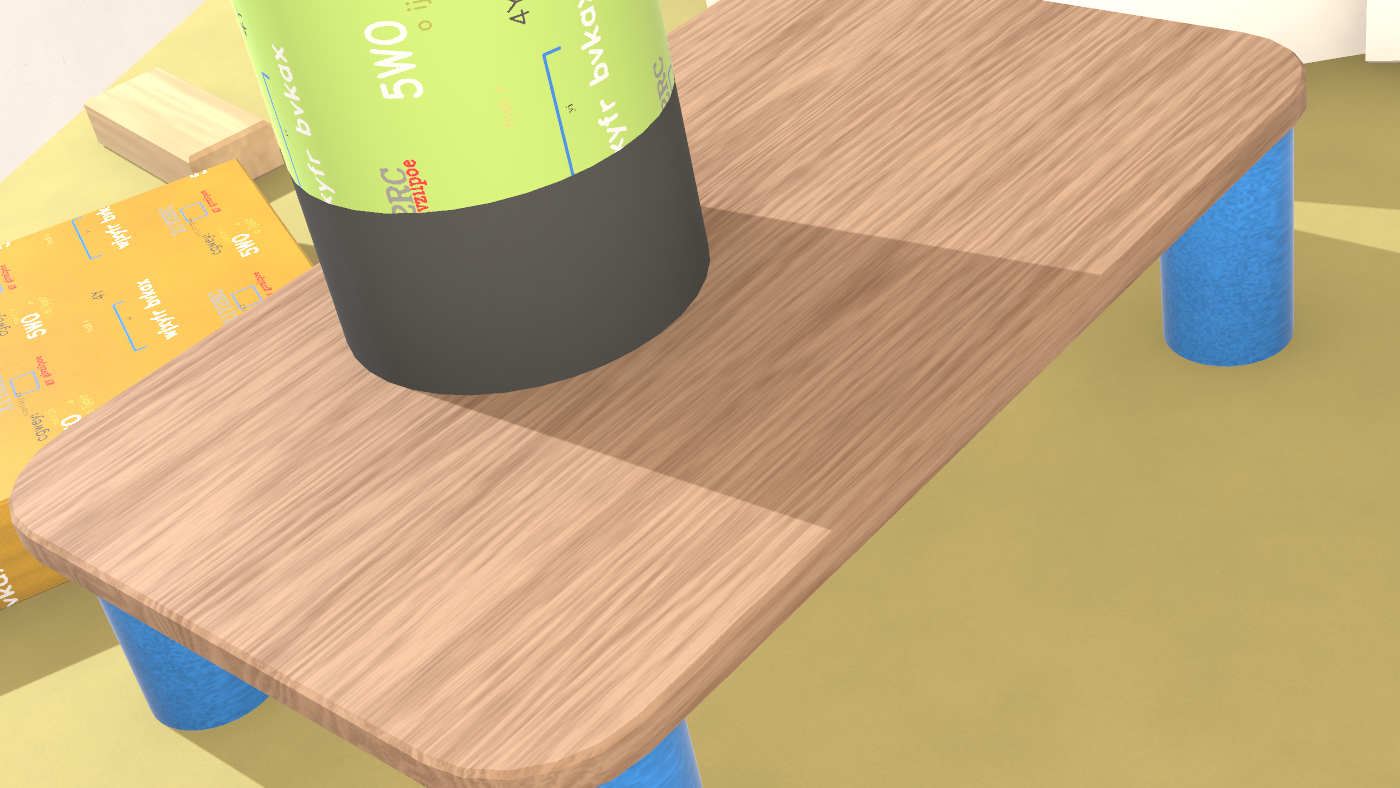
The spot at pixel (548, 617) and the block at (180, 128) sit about 345 millimeters from each other.
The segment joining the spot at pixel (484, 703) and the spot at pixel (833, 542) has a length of 62 millimeters.
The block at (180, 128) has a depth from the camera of 598 millimeters.
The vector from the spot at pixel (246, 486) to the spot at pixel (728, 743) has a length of 102 millimeters.
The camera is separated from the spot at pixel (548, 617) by 305 millimeters.
